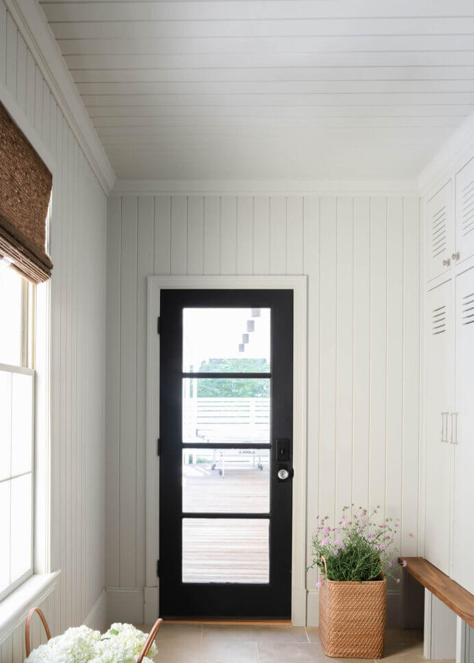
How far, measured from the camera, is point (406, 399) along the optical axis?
12.7 feet

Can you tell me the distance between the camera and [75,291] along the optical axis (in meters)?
3.05

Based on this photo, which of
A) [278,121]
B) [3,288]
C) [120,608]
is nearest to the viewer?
[3,288]

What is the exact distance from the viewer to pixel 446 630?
11.0ft

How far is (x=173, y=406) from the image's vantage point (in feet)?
12.8

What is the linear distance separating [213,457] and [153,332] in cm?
83

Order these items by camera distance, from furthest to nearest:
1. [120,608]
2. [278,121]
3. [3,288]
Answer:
[120,608] → [278,121] → [3,288]

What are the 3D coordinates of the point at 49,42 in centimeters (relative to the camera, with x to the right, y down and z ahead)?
(-67, -103, 232)

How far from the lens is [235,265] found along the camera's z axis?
3942 millimetres

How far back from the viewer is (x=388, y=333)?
3891mm

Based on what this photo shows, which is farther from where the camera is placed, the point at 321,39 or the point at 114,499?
the point at 114,499

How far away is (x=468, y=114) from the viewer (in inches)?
117

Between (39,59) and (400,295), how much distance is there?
243 cm

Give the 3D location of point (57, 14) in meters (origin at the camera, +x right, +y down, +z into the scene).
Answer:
(-0.60, -1.06, 2.19)

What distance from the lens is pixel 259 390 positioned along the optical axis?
3.92 metres

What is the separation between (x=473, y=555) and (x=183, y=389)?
1.83m

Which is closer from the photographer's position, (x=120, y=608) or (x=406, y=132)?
(x=406, y=132)

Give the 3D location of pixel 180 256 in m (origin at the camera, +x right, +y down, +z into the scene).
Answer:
(-0.34, -0.45, 3.95)

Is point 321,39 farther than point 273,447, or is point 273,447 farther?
point 273,447

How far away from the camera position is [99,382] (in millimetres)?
3656

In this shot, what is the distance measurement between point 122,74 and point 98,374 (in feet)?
5.44

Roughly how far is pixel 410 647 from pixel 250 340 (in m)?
1.91

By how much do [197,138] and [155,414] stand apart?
161cm
